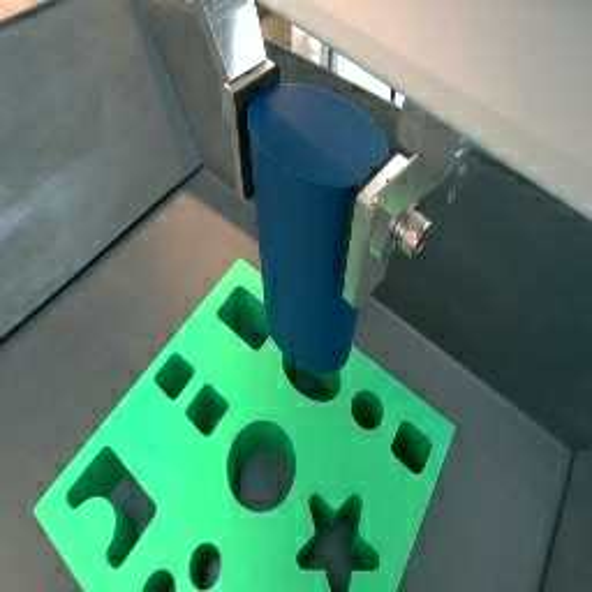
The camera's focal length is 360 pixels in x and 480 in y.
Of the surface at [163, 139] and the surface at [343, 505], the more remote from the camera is the surface at [163, 139].
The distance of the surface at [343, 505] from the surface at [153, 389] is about 16.8 cm.
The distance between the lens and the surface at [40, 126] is 40.8 cm.
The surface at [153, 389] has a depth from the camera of 30.2 cm.
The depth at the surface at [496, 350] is 33.8 cm.
